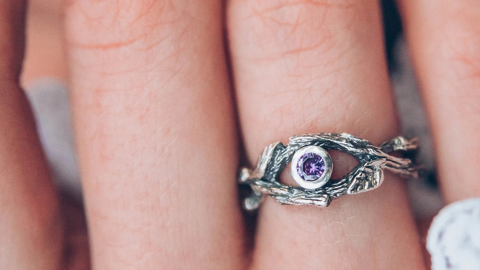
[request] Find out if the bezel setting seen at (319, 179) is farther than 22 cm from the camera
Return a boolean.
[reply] false
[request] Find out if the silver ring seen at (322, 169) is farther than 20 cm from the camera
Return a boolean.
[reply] false
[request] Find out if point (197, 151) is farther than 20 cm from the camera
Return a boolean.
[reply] false
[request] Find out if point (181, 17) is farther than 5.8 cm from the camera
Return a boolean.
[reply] true
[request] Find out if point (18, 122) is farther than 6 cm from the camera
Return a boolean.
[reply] true
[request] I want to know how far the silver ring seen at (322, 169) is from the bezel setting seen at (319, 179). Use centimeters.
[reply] The vector from the silver ring seen at (322, 169) to the bezel setting seen at (319, 179) has a length of 0.1 cm.
